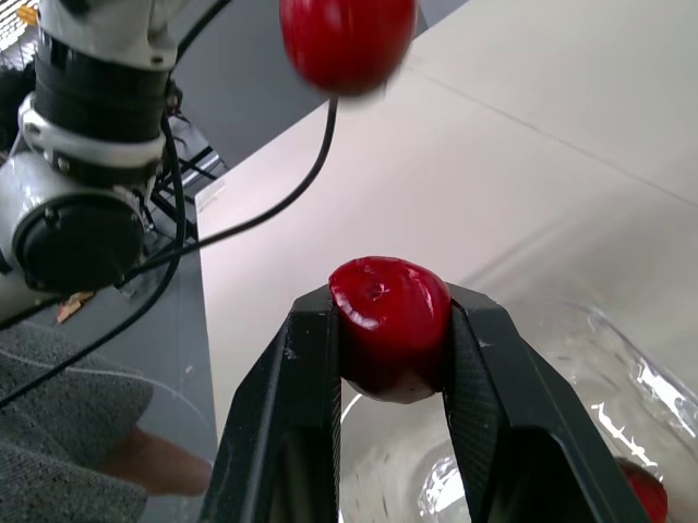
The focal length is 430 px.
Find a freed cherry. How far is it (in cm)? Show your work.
Location: (388, 328)
Edge pixels: (389, 257), (389, 401)
Size in pixels = 401 - 257 = 144 px
True size ≈ 2.8 cm
Distance = focal length · true size / size in pixels = 430 · 2.8 / 144 = 8.4 cm
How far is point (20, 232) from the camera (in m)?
0.203
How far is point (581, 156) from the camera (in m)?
0.342
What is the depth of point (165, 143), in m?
0.240
